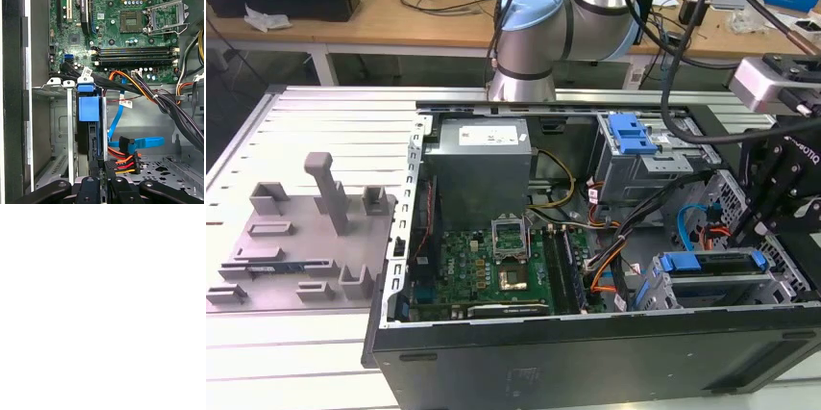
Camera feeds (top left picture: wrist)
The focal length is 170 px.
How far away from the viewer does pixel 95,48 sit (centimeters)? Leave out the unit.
30.7
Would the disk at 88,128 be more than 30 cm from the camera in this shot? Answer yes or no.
no
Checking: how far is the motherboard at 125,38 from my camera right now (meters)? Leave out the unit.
0.328
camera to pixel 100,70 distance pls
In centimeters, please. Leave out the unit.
32.3
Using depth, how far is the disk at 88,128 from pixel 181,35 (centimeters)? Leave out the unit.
28.0
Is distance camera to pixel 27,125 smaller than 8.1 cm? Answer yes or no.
no
